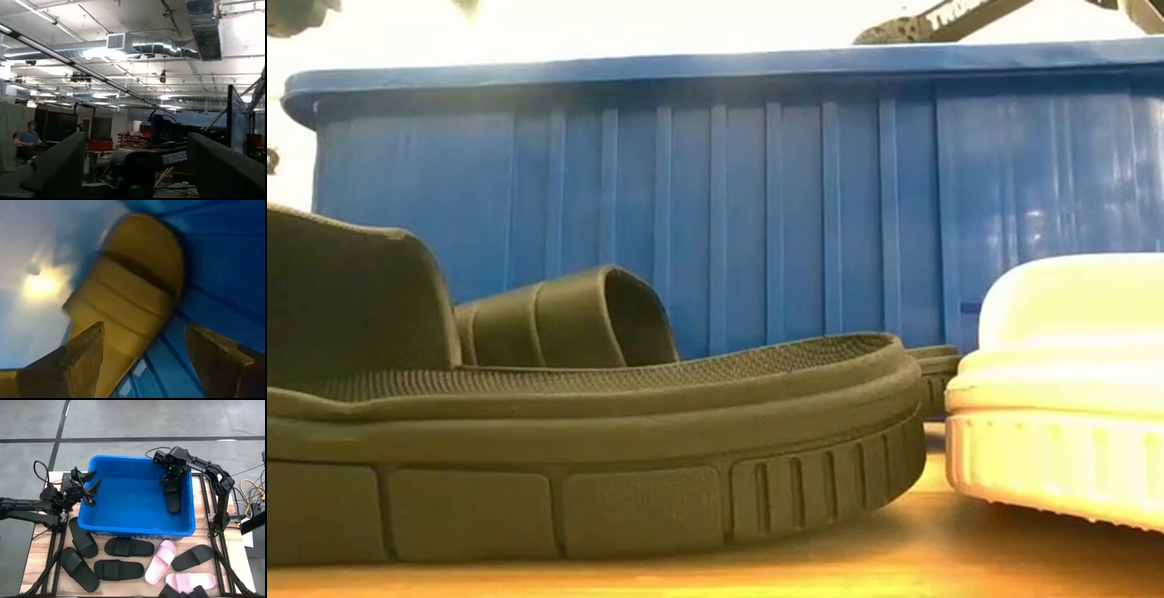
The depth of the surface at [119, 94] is 512 cm.
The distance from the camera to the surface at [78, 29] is 371 cm.
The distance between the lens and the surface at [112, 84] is 490 cm.
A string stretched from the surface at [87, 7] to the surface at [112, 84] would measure 197 cm.
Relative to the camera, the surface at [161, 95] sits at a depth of 517 cm.
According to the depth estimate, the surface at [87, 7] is 317 cm from the camera.
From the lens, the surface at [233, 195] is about 7 cm away.
